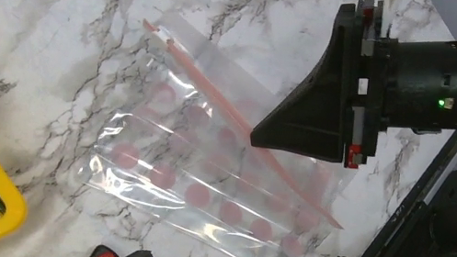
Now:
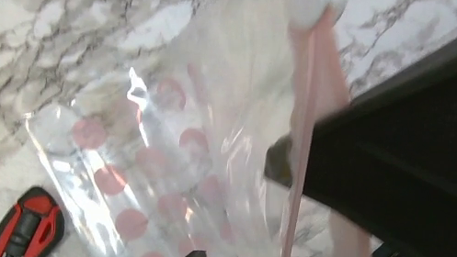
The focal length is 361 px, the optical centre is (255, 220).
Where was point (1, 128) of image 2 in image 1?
[61, 202]
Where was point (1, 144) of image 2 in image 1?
[63, 215]
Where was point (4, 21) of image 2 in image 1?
[49, 114]
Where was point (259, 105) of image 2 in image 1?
hidden
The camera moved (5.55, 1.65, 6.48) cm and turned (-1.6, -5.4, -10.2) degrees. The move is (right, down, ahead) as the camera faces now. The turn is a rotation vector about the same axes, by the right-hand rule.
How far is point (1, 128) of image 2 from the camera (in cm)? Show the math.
In image 1: (61, 202)
Lens distortion: small
Corrected for the turn = (61, 202) rotated by (1.6, 5.4, 10.2) degrees = (109, 163)
Disparity in x = 109 - 1 = 108 px
Pixels from centre = 109 - 255 = -146 px
Depth = (focal length · move right - pixels from centre · move ahead) / disparity = (361 · 5.55 - (-146) · 6.48) / 108 = (2003.55 - (-946.08)) / 108 = 2949.63 / 108 = 27.3 cm
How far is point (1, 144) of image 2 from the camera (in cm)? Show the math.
In image 1: (63, 215)
Lens distortion: small
Corrected for the turn = (63, 215) rotated by (1.6, 5.4, 10.2) degrees = (109, 176)
Disparity in x = 109 - 1 = 108 px
Pixels from centre = 109 - 255 = -146 px
Depth = (focal length · move right - pixels from centre · move ahead) / disparity = (361 · 5.55 - (-146) · 6.48) / 108 = (2003.55 - (-946.08)) / 108 = 2949.63 / 108 = 27.3 cm
